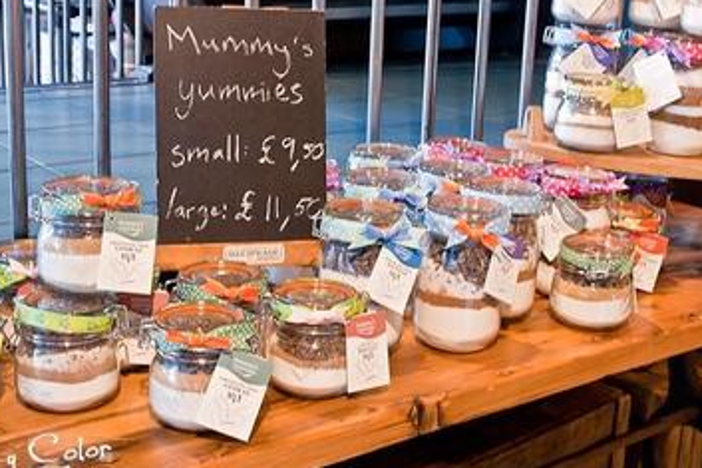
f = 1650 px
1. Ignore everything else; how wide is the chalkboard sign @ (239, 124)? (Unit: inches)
I'd estimate 7.7 in.
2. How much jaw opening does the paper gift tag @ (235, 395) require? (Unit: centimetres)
I'd say 5.7 cm.
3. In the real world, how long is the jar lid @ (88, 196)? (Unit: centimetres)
close to 10.8 cm
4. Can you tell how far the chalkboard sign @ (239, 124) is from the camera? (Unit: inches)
75.5 in from the camera.
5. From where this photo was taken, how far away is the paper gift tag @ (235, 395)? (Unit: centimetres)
Somewhere near 163.8 cm.
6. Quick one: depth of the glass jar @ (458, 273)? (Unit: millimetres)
Somewhere near 1829 mm.
